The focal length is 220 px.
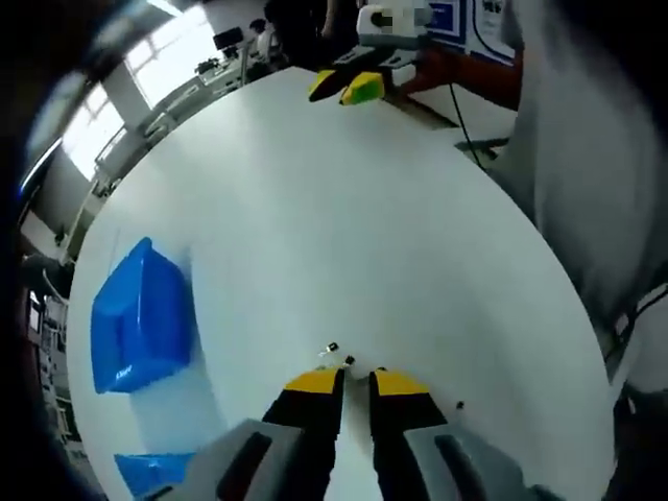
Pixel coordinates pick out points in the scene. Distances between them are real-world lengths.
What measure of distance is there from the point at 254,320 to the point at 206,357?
58mm

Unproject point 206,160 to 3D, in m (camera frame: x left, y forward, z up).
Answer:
(0.235, 0.268, 0.181)

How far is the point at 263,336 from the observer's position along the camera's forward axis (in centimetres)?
14.5

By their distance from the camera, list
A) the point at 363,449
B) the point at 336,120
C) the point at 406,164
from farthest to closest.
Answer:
the point at 336,120 > the point at 406,164 > the point at 363,449

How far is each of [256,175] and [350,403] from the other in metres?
0.24

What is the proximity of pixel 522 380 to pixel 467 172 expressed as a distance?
0.634ft

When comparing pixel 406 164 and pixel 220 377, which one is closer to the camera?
pixel 220 377

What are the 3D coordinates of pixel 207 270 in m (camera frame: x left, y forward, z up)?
(0.134, 0.175, 0.000)

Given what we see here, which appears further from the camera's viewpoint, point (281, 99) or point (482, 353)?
point (281, 99)

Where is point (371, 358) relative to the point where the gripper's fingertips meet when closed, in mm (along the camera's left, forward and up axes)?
(-16, 6, -5)

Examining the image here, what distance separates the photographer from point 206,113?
42.8 cm

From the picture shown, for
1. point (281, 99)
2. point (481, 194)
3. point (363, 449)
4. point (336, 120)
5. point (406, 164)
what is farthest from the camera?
point (281, 99)

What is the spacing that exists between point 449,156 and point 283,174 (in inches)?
7.07

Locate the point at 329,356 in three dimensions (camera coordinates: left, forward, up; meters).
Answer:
(0.013, 0.134, -0.055)

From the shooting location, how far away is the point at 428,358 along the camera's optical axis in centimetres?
12.5

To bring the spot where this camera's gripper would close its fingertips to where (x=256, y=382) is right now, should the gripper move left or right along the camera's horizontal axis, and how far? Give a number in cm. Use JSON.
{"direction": "left", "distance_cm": 6.4}

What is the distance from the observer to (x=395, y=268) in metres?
0.15

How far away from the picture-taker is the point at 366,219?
17.2 centimetres

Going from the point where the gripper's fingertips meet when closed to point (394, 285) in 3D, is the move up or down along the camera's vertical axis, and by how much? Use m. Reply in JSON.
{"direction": "up", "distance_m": 0.041}

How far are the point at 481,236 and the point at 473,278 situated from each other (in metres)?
0.04

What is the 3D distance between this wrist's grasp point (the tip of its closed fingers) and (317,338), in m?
0.03

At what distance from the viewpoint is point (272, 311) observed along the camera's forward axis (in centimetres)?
15.1

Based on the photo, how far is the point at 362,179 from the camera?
7.55 inches

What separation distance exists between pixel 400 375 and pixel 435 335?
0.04 metres

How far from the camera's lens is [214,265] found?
0.18 meters

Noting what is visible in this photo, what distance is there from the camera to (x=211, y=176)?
240 mm
